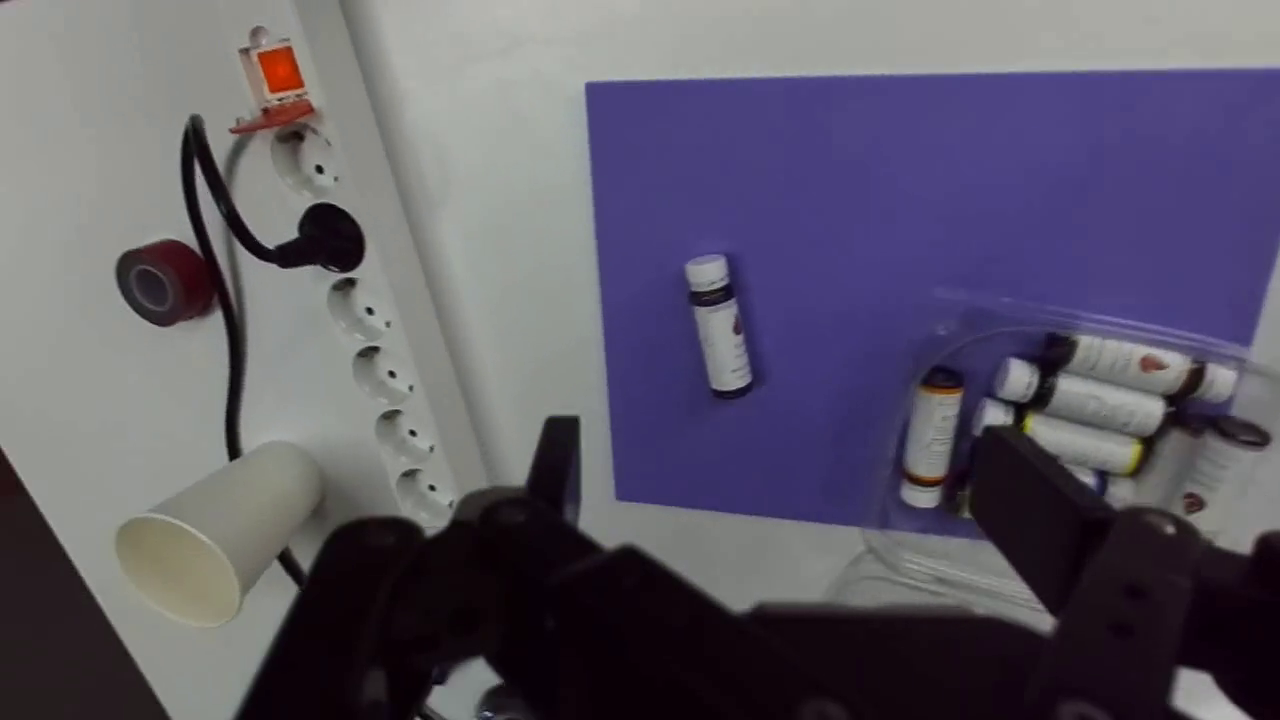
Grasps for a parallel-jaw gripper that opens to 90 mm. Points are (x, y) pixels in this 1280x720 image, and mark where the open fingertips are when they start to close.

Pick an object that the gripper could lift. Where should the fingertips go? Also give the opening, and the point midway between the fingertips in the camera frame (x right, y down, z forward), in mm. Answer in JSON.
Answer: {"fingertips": [[685, 329], [761, 319]], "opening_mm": 44, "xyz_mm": [44, -22, 414]}

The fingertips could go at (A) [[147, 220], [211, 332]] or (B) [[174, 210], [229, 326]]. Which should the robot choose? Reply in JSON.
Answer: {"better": "A", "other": "slips"}

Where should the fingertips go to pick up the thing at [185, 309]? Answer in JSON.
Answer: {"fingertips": [[134, 230], [196, 331]]}

